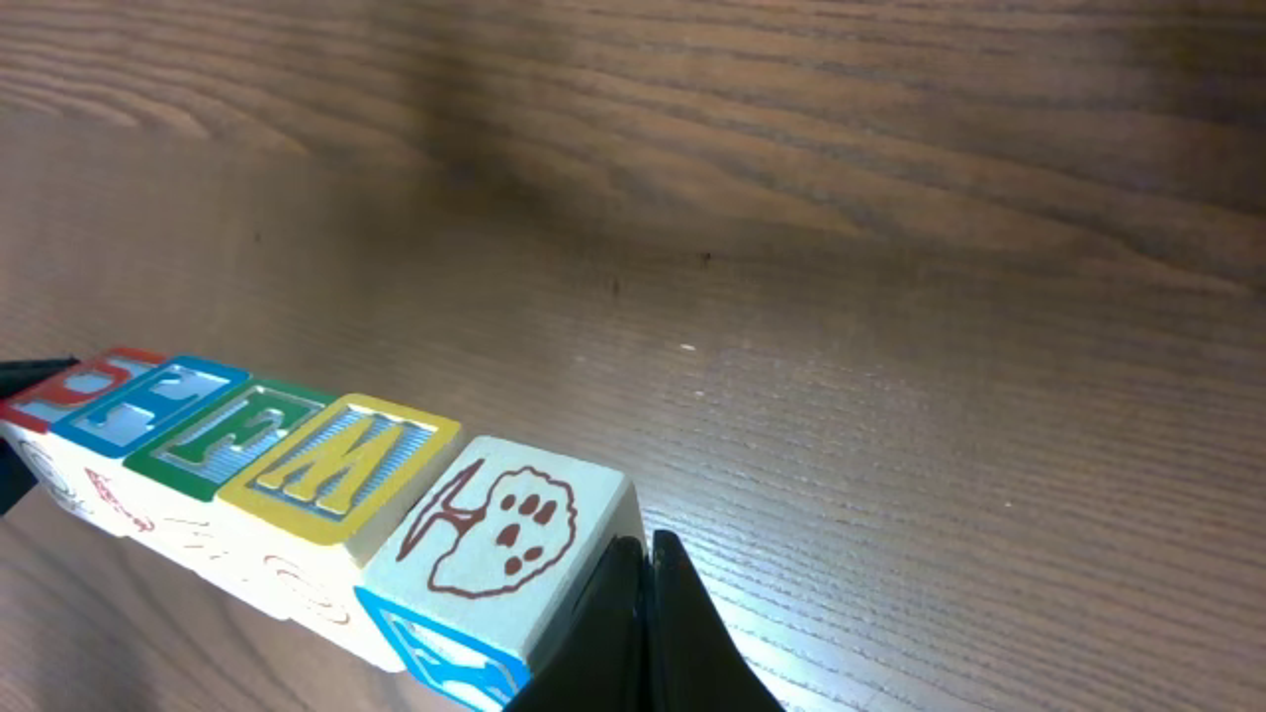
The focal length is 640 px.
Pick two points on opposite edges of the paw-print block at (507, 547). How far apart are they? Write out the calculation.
Real span ≈ 4.1 cm
Endpoints: (410, 669), (578, 459)
Span in pixels = sqrt((578 - 410)^2 + (669 - 459)^2) = 269 px
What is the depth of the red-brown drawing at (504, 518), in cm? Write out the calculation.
Real span ≈ 2.2 cm
Endpoints: (440, 592), (544, 473)
Span in pixels = sqrt((544 - 440)^2 + (592 - 473)^2) = 158 px
Distance = focal length * real span / span in pixels = 640 * 2.2 / 158 = 8.9 cm
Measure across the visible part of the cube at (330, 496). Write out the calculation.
Real span ≈ 4.1 cm
Endpoints: (299, 621), (355, 397)
Span in pixels = sqrt((355 - 299)^2 + (621 - 397)^2) = 231 px
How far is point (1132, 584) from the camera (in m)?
0.188
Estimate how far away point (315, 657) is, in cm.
29.1
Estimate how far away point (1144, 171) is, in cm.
19.4
